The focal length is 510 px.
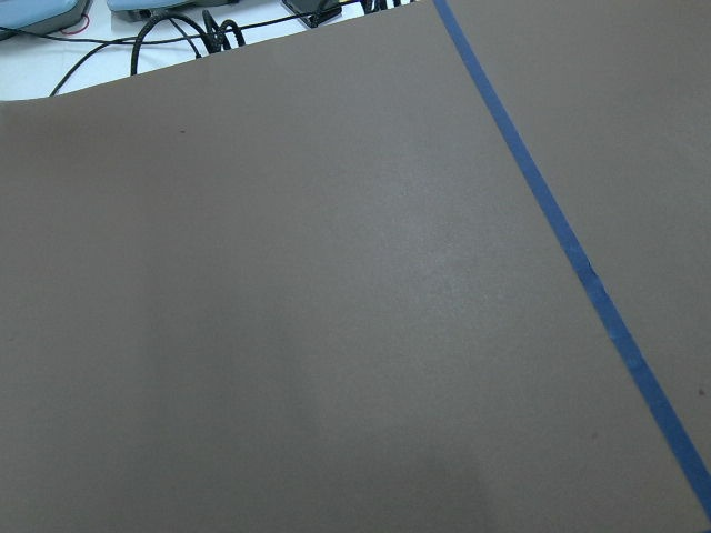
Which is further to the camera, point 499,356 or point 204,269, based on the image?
point 204,269

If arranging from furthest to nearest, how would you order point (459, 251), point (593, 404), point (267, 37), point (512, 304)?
point (267, 37) → point (459, 251) → point (512, 304) → point (593, 404)

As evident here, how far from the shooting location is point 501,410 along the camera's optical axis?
9.72 inches

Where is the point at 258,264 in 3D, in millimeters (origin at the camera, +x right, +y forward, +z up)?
(-59, 307, 0)

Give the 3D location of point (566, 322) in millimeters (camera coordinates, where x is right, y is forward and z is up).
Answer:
(108, 265, -30)

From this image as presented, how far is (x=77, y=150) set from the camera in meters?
0.377

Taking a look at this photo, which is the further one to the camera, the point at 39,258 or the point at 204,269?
the point at 39,258

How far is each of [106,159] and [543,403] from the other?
12.93 inches

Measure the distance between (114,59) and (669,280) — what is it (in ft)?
2.008

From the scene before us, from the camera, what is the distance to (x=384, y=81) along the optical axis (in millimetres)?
375

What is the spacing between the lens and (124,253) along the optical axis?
323 millimetres

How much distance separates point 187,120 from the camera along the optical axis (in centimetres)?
37.9

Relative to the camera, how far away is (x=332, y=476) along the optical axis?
241mm

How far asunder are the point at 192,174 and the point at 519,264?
22.1 centimetres

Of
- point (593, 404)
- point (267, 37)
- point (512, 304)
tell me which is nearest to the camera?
point (593, 404)

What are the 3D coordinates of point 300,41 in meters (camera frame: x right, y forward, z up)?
(-0.045, 0.410, 0.179)

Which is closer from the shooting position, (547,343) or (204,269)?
(547,343)

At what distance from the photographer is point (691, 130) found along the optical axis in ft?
1.046

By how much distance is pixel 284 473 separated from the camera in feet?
0.802

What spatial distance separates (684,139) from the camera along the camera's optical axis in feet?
1.037

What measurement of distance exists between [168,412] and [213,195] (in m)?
0.142

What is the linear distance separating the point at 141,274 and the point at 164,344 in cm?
5.3

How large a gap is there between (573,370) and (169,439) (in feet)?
0.672
